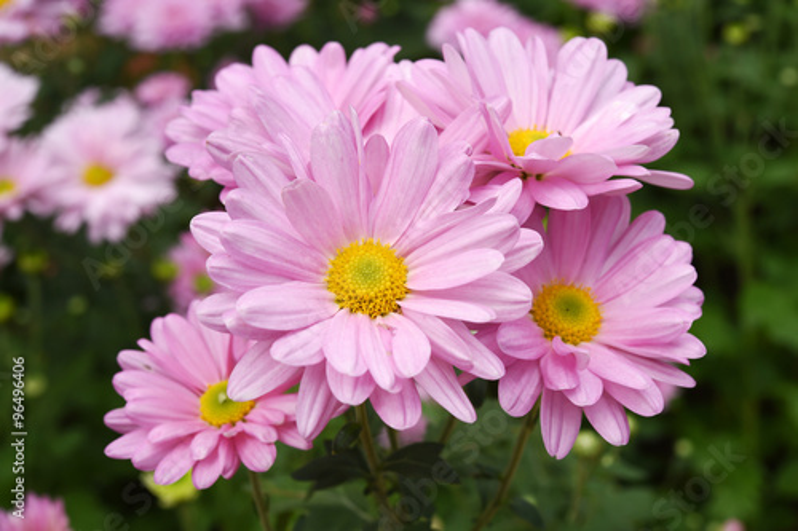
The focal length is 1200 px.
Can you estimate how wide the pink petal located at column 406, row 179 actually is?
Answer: About 0.3in, judging by the image.
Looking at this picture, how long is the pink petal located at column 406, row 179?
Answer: About 0.9in, I think.
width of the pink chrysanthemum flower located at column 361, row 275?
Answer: 2.3in
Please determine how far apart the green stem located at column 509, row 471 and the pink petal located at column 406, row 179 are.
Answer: Somewhere around 2.9in.
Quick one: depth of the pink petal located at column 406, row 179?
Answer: Close to 8.6in.
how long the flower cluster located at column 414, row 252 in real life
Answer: Around 4.4in long.
